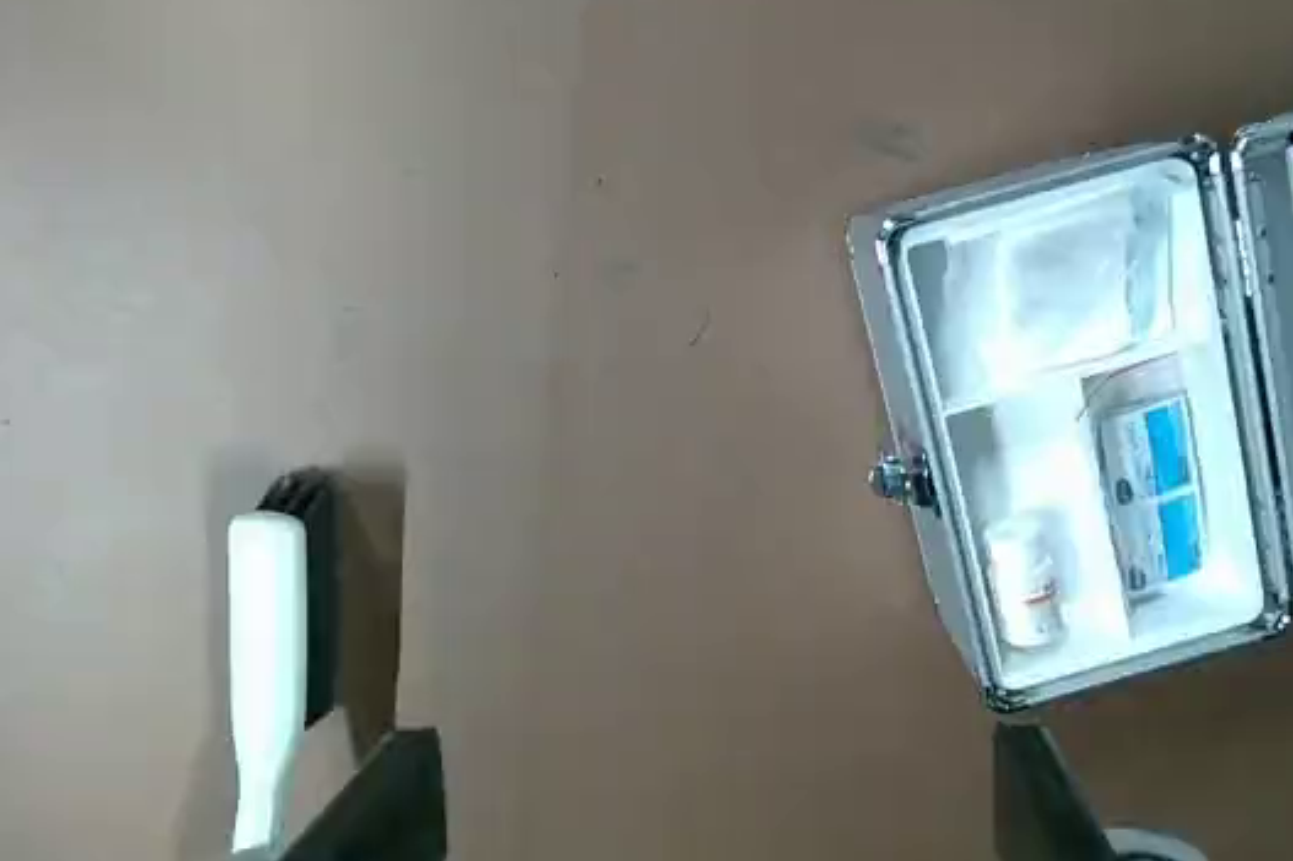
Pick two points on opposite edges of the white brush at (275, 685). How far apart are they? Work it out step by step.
True span ≈ 3.7 cm
Edges: (231, 685), (305, 685)
Apparent span = 305 - 231 = 74 px
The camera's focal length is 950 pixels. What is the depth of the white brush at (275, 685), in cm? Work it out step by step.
Depth = focal length × true span / apparent span = 950 × 3.7 / 74 = 47.5 cm
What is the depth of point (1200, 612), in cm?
49.0
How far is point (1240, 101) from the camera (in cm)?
53.9
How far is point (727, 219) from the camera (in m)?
0.529
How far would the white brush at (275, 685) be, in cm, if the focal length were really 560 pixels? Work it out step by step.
Depth = focal length × true span / apparent span = 560 × 3.7 / 74 = 28.0 cm
